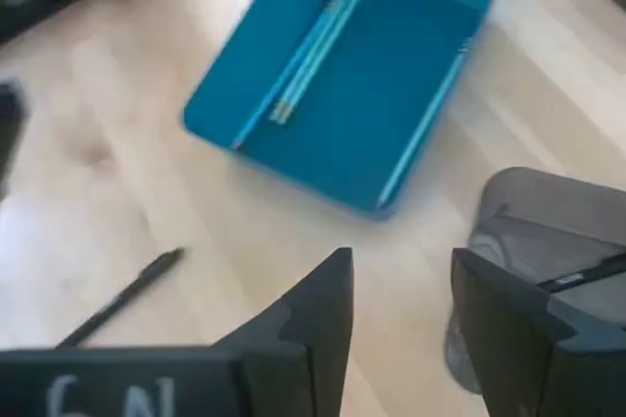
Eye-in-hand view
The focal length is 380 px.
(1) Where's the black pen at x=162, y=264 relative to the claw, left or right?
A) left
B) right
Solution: A
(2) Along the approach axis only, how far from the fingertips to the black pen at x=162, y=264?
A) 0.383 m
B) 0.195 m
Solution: B
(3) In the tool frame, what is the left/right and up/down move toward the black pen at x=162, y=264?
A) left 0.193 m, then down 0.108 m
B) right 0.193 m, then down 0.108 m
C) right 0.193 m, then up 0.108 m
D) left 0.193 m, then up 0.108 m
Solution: A
